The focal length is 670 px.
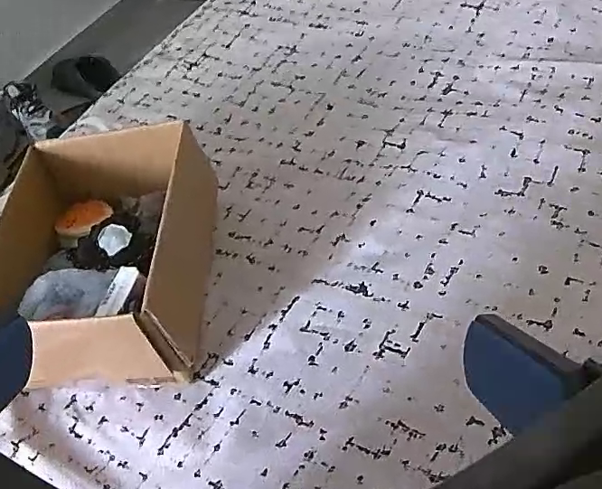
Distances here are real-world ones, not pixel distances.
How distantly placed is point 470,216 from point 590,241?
0.098 m

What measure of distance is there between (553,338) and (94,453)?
1.090 ft

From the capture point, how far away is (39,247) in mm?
561

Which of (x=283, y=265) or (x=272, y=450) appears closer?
(x=272, y=450)

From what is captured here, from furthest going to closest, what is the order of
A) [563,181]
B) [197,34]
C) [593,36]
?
[197,34] → [593,36] → [563,181]

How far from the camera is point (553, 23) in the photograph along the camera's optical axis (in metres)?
0.666

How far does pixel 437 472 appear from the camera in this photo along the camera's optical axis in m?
0.388

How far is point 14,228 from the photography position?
0.530m

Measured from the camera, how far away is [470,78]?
25.15 inches

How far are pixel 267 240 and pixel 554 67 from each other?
328 mm

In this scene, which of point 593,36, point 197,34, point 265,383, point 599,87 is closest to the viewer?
point 265,383

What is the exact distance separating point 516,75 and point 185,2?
1.505 metres

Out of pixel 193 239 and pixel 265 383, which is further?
pixel 193 239

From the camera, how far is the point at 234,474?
0.417m

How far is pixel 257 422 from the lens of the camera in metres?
0.442

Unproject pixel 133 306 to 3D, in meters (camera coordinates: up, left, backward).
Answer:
(-0.045, 0.115, -0.457)

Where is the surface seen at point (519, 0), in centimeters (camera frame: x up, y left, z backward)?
(27.3, -25.6, -71.2)

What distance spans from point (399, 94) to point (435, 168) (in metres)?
0.125

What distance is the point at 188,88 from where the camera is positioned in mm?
736

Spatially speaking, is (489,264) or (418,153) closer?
(489,264)

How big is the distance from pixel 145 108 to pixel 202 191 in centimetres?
22.2

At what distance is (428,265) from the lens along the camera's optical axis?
497 millimetres

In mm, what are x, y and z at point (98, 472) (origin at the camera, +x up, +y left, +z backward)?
(-168, 141, -453)
